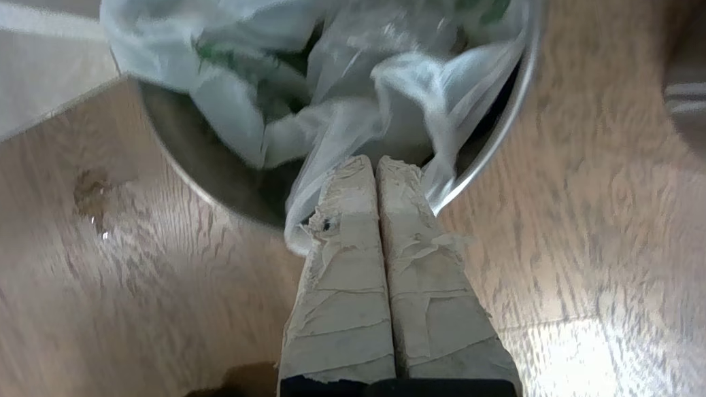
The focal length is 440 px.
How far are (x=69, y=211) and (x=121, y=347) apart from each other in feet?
0.766

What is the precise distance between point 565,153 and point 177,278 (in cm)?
52.4

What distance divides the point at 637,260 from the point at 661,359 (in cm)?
11.1

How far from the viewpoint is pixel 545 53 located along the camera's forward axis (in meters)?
0.436

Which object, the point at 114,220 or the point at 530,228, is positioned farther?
the point at 114,220

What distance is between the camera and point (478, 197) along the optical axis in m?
0.484

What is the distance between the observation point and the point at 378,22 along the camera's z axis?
23.5 cm

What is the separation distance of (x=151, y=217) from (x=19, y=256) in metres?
0.300

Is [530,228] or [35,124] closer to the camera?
[530,228]

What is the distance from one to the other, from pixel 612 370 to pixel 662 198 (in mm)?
193

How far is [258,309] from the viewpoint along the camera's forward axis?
59.4cm

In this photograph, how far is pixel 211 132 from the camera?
255 millimetres

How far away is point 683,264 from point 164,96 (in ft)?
1.611

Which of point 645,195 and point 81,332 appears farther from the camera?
point 81,332

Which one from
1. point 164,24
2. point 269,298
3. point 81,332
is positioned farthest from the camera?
point 81,332

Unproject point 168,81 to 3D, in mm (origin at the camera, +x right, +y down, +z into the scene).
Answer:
(-98, -62, 228)

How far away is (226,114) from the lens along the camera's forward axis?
0.253 meters

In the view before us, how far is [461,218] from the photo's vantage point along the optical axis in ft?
1.618

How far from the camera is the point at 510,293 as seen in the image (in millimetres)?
497

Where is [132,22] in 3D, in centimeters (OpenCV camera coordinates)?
(-10.7, -8.6, 20.7)

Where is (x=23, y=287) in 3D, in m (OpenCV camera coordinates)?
(-0.565, 0.153, 0.724)

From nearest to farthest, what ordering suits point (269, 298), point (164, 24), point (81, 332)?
point (164, 24) → point (269, 298) → point (81, 332)

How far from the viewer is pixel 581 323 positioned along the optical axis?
1.583 ft
